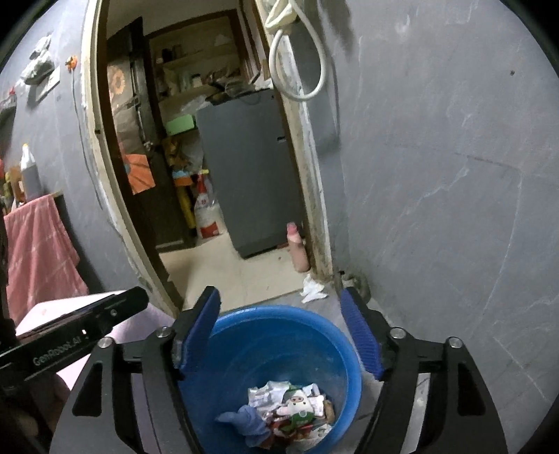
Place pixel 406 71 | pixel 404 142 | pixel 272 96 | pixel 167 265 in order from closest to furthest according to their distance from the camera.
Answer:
1. pixel 406 71
2. pixel 404 142
3. pixel 272 96
4. pixel 167 265

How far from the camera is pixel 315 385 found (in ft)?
1.238

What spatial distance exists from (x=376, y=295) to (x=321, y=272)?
26.7 cm

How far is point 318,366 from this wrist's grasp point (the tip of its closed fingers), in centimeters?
30.6

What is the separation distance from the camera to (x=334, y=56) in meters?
0.464

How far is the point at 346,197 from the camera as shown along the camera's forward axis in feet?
2.474

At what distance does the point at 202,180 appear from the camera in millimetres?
1532

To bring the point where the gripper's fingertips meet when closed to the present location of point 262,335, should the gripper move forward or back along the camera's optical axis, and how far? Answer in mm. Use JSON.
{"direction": "forward", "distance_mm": 217}

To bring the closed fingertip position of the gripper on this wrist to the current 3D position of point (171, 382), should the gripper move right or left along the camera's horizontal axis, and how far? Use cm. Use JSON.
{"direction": "left", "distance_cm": 3.4}

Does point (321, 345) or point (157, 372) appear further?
point (321, 345)

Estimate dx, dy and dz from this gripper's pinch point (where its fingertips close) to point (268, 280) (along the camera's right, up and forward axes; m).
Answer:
(-0.043, -0.192, 0.877)

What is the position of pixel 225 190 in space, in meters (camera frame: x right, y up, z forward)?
(-0.259, 0.207, 1.033)

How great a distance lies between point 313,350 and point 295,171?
65.6 centimetres

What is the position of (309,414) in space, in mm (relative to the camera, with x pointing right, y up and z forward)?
(65, -367, 314)

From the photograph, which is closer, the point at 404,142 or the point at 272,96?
the point at 404,142

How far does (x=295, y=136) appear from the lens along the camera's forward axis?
0.683m

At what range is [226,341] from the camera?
0.332m

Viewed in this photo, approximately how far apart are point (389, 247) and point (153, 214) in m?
1.522

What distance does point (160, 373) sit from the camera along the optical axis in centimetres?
5.1

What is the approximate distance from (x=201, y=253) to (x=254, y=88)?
1134 millimetres

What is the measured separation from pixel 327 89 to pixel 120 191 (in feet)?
2.691

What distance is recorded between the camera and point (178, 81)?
56.63 inches

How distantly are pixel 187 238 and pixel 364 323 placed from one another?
1596 millimetres

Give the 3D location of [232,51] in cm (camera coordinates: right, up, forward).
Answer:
(-41.4, 165.8, 141.0)

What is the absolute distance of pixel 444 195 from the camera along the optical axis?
31.6 cm

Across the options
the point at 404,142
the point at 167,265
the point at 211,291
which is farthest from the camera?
the point at 167,265

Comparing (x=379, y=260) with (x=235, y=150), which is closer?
(x=379, y=260)
